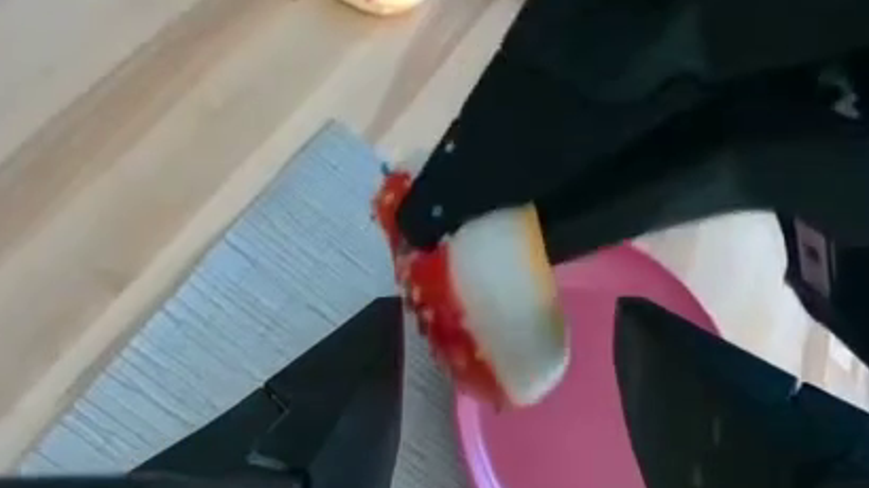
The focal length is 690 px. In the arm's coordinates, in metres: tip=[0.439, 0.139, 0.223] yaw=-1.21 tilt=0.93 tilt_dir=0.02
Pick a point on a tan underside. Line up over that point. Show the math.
Tan underside: at (488, 293)
Where the gripper would land: (525, 338)
Offset right in the picture: about -0.011 m
Offset up in the picture: about 0.002 m
Picture right, in the arm's axes = (cos(yaw), sin(yaw)) = (cos(-1.21), sin(-1.21)) = (0.353, -0.936)
Picture up, in the arm's axes = (-sin(yaw), cos(yaw)) = (0.936, 0.353)
Move = offset right * picture right + offset up * picture up = -0.011 * (0.353, -0.936) + 0.002 * (0.936, 0.353) = (-0.002, 0.011) m
Goal = tip + move = (0.439, 0.139) + (-0.002, 0.011) = (0.437, 0.150) m
Distance to move = sqrt((-0.002)^2 + 0.011^2) = 0.011 m
Lined up already (within 0.02 m)? 0.011 < 0.02, so yes
